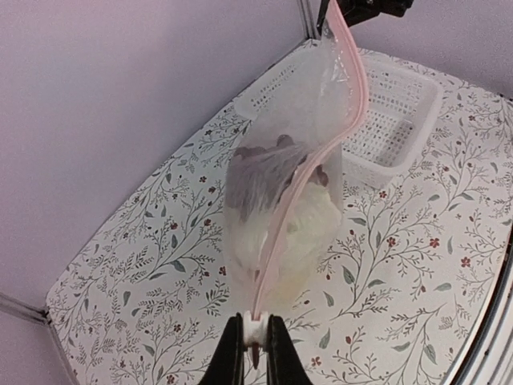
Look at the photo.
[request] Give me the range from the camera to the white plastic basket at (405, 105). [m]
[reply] 0.489 m, roughly.
